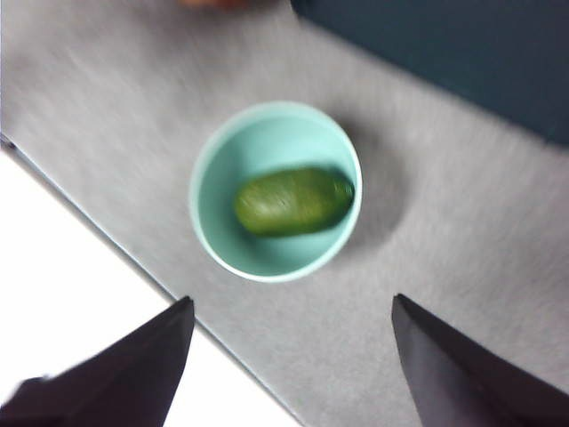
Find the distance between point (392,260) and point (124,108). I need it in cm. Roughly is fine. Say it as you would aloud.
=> twenty-nine centimetres
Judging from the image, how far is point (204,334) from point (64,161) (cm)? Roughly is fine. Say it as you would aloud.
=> twenty-three centimetres
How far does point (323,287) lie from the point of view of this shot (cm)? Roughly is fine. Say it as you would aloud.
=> thirty centimetres
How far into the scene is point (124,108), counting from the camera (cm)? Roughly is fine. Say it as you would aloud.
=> thirty-nine centimetres
